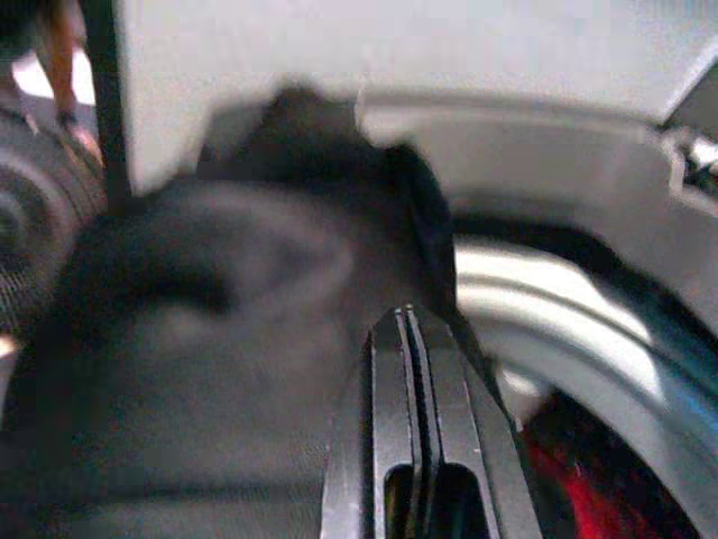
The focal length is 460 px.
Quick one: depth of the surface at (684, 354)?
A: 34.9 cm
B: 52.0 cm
A
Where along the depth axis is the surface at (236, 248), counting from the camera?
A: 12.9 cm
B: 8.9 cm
A
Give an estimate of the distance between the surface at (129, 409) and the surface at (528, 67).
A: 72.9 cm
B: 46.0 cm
B
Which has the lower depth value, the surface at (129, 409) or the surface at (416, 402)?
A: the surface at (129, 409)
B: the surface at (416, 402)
B
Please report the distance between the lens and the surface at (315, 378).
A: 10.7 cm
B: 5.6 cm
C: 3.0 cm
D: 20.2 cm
A
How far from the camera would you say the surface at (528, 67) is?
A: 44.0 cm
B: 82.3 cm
A
